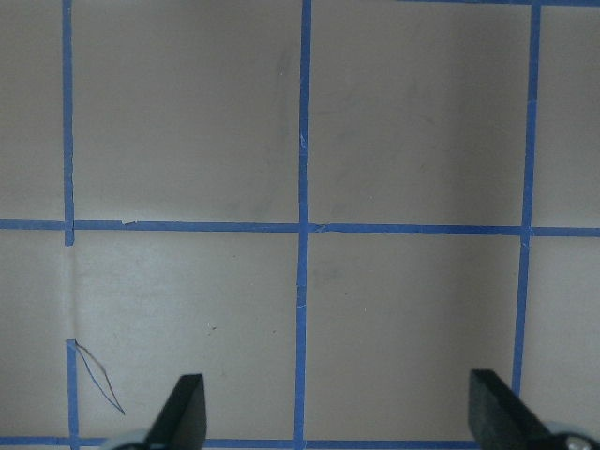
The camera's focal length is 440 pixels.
sensor-to-point (229, 335) distance:
470 mm.
distance point (404, 131) to point (138, 372):
384 mm.
distance from camera to point (179, 254):
463 mm.
measured depth of point (430, 139):
457 mm.
camera range to point (265, 336):
471 mm.
